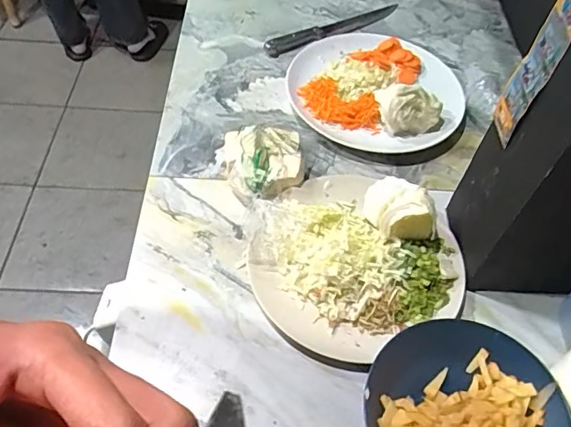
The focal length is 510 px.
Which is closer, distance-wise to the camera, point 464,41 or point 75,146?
point 464,41

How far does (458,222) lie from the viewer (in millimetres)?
646

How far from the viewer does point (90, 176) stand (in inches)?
74.21

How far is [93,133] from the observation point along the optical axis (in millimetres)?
2092

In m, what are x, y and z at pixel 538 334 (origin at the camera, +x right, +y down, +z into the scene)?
(0.294, 0.141, 0.588)

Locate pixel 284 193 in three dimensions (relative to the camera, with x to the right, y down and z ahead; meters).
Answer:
(-0.002, -0.026, 0.667)

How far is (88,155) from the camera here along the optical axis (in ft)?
6.480

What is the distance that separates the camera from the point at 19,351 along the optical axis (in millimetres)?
168

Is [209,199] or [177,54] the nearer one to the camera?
[209,199]

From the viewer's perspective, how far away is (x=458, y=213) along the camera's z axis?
0.645 m

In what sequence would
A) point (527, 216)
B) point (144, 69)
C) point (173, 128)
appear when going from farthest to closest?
point (144, 69)
point (173, 128)
point (527, 216)

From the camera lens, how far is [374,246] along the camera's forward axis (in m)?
0.605

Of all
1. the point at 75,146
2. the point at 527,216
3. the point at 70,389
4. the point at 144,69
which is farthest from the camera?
the point at 144,69

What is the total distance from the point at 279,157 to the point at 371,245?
0.171 meters

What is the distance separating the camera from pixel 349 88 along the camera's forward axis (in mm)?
800

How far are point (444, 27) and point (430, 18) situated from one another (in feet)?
0.115

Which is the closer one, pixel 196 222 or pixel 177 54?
pixel 196 222

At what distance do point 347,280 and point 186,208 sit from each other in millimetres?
239

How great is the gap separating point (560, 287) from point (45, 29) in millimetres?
2352

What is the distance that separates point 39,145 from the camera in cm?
200.5

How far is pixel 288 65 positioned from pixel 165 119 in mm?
220

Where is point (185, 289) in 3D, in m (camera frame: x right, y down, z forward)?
(-0.116, 0.089, 0.600)

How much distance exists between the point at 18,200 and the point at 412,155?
1563 mm
